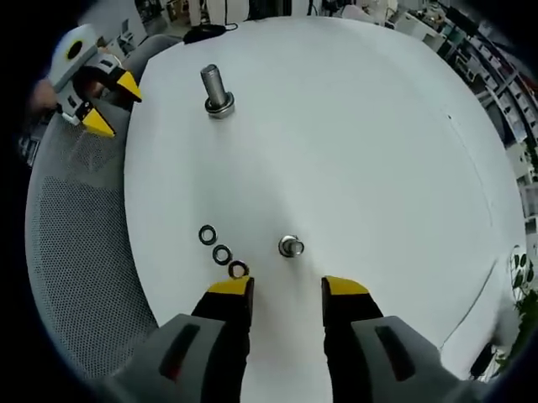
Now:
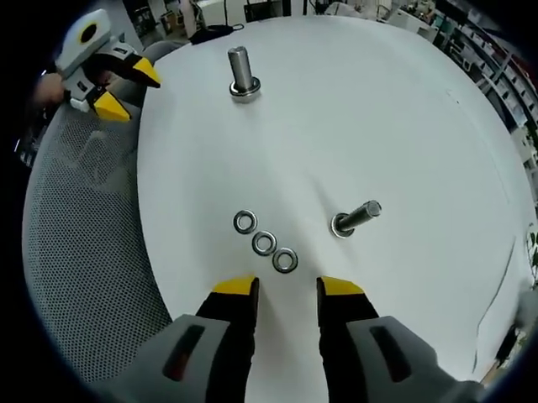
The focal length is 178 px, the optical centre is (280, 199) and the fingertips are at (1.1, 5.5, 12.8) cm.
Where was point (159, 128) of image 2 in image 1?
[143, 139]
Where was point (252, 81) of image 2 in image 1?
[226, 96]
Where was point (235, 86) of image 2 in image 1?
[210, 101]
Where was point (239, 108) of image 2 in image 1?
[214, 123]
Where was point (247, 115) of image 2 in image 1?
[221, 130]
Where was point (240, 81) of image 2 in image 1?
[214, 98]
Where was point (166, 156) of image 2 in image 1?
[148, 169]
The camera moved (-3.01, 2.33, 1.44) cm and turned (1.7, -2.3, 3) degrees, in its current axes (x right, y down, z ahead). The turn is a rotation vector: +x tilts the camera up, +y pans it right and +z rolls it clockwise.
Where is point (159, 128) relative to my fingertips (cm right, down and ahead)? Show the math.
Match in image 1: (143, 139)
Lens distortion: too large to triangulate
Depth: about 18.3 cm
Right of the camera: about -16.2 cm
Down from the camera: about -9.5 cm
Offset = (right, down, depth) - fingertips = (-16.2, -9.5, 18.3) - (1.1, 5.5, 12.8) = (-17.3, -15.0, 5.5) cm
If I closed now, would that point be between the fingertips? no
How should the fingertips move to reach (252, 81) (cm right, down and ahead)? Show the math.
Match in image 1: (226, 96)
Lens distortion: too large to triangulate
Depth: about 16.4 cm
Right of the camera: about -3.1 cm
Down from the camera: about -13.3 cm
Offset = (right, down, depth) - fingertips = (-3.1, -13.3, 16.4) - (1.1, 5.5, 12.8) = (-4.2, -18.8, 3.6) cm
If I closed now, would that point be between the fingertips? no
